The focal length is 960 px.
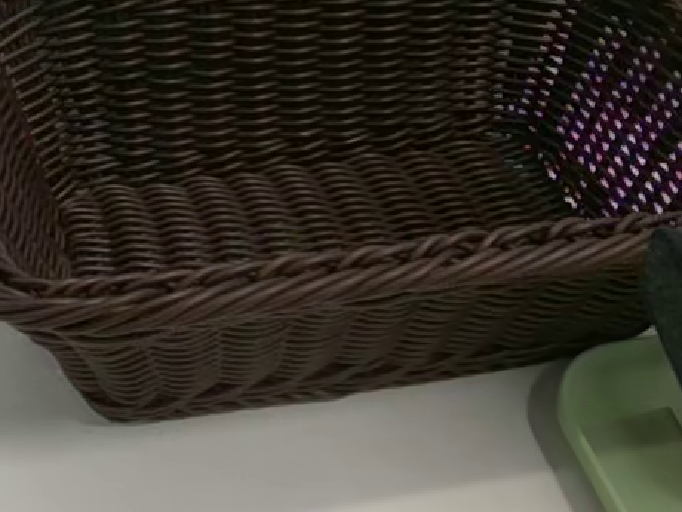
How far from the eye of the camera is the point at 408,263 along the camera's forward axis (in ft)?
0.930

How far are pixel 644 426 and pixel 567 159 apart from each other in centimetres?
14.1

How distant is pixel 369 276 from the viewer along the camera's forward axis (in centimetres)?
27.9

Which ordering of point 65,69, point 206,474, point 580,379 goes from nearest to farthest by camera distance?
point 206,474 < point 580,379 < point 65,69

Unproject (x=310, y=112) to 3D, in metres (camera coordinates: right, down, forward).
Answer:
(-0.016, -0.067, 0.453)

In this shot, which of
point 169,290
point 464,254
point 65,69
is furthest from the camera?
point 65,69

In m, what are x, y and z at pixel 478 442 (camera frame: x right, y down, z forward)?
(0.049, 0.069, 0.362)

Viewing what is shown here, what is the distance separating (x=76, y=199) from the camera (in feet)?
1.400

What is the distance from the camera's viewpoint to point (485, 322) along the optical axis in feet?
1.126

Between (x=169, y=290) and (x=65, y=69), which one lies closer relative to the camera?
(x=169, y=290)

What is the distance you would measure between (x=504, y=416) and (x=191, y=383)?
122mm

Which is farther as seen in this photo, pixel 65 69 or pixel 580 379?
pixel 65 69

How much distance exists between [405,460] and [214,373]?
7.8 centimetres

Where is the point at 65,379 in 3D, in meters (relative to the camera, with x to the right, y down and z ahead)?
(-0.108, 0.048, 0.364)

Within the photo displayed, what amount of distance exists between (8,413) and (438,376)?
166mm

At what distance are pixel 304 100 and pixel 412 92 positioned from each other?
0.053 meters

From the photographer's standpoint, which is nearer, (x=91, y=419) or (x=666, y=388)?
(x=91, y=419)

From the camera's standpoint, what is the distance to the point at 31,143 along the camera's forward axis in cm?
39.6

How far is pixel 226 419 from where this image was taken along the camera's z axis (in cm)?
35.8

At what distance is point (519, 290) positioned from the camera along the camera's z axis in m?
0.321

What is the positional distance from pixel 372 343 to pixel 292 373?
0.031m

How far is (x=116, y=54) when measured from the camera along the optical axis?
40.9 centimetres

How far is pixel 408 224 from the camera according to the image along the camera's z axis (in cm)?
43.4
